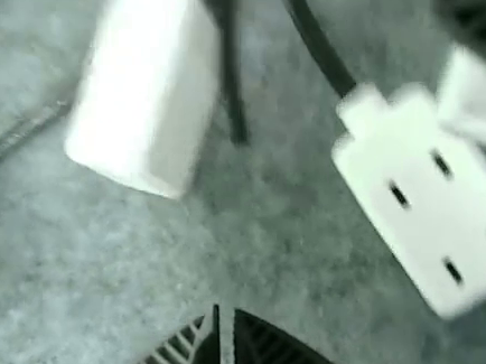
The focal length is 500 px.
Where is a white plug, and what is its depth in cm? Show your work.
Position in the image: (433, 196)
Opposite edges: (375, 227), (480, 154)
Span in the image = √((480 − 375)² + (227 − 154)²) = 128 px
Actual span ≈ 2.9 cm
Distance = focal length × actual span / span in the image = 500 × 2.9 / 128 = 11.3 cm
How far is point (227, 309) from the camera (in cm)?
14.9
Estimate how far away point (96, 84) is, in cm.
12.3
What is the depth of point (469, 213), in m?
0.12
